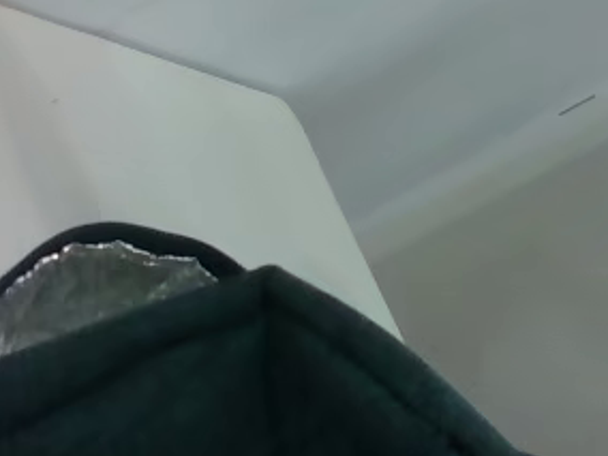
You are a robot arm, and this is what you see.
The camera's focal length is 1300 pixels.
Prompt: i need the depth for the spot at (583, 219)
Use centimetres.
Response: Approx. 154.8 centimetres.

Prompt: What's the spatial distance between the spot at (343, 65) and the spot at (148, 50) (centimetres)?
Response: Approx. 20.0 centimetres.

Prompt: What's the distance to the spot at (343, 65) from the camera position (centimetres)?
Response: Approx. 88.4 centimetres.

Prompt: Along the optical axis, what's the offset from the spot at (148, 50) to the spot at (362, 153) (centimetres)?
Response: Approx. 41.1 centimetres.

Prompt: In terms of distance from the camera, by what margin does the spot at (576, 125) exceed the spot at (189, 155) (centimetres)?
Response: Approx. 66.8 centimetres.

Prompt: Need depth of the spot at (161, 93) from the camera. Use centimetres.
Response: Approx. 71.4 centimetres.

